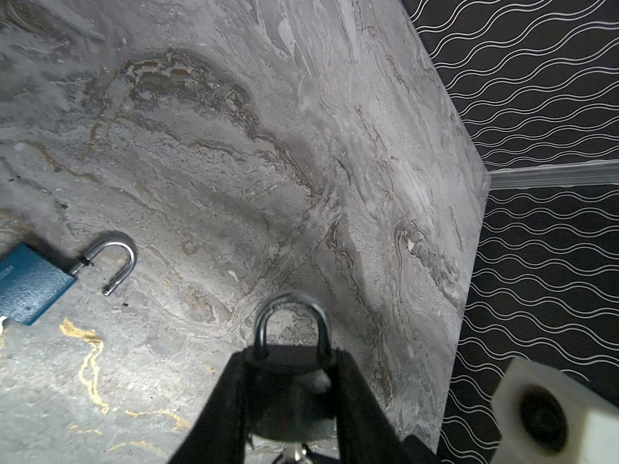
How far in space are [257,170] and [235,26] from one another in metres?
0.129

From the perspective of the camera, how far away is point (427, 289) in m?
0.518

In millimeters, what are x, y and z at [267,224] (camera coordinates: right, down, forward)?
(-46, -9, 275)

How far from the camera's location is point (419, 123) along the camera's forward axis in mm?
464

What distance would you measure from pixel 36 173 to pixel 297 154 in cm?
21.9

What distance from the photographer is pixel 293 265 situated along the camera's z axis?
30.1 cm

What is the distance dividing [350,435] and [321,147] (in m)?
0.288

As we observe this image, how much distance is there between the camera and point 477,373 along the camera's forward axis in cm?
61.7

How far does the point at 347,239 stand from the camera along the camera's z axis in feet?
1.180

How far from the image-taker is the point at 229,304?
253 mm

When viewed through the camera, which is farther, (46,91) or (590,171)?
(590,171)

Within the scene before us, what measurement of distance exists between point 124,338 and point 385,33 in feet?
1.587

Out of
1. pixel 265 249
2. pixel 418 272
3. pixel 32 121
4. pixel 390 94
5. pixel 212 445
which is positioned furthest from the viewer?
pixel 418 272

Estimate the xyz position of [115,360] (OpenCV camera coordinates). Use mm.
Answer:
(-150, 92, 195)

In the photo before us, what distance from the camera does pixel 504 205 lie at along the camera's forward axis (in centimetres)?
72.7

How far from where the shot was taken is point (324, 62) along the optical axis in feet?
1.021

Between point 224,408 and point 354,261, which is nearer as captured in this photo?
point 224,408
